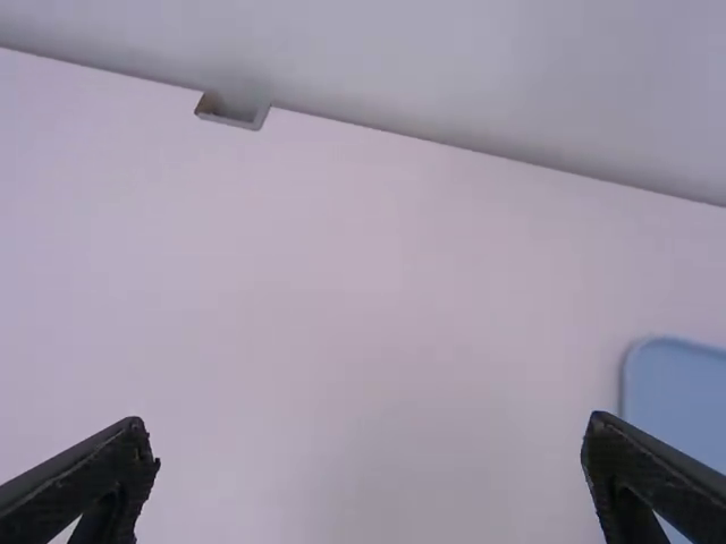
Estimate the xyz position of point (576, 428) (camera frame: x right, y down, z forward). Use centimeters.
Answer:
(14.7, 10.6, 30.7)

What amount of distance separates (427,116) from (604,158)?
0.543ft

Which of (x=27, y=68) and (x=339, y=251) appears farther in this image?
(x=27, y=68)

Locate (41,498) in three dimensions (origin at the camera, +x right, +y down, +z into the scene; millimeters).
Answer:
(-47, 33, 65)

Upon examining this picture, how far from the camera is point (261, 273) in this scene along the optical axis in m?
0.344

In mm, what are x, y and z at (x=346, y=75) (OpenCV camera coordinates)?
(-16, -179, 393)

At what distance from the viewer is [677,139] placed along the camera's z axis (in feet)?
1.205

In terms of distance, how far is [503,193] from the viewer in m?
0.385

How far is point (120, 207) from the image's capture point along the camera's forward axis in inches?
14.26

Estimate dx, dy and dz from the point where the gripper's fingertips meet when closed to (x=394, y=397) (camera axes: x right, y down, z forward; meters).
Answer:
(0.020, 0.049, 0.216)

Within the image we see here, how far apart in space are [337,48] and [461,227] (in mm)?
182

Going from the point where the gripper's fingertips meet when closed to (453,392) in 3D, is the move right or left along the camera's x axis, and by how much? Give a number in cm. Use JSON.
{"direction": "right", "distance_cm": 6.2}

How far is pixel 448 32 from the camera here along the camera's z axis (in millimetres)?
336

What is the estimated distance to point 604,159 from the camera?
40.3cm

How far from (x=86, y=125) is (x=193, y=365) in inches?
9.84

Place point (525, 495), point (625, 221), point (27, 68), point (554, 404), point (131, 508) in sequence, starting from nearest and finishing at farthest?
point (131, 508)
point (525, 495)
point (554, 404)
point (625, 221)
point (27, 68)

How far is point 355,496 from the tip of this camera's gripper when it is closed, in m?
0.217

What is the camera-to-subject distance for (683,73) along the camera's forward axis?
0.318 metres

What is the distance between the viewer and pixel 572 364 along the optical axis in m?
0.326

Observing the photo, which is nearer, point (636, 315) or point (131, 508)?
point (131, 508)

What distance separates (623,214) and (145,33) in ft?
1.504

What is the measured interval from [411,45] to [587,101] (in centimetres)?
14.9

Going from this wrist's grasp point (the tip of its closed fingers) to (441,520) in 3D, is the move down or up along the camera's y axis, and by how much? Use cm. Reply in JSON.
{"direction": "down", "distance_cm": 12.0}

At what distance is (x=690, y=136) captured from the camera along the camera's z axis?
362 mm

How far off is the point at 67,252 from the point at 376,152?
0.867 feet

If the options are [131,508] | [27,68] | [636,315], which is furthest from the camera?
[27,68]
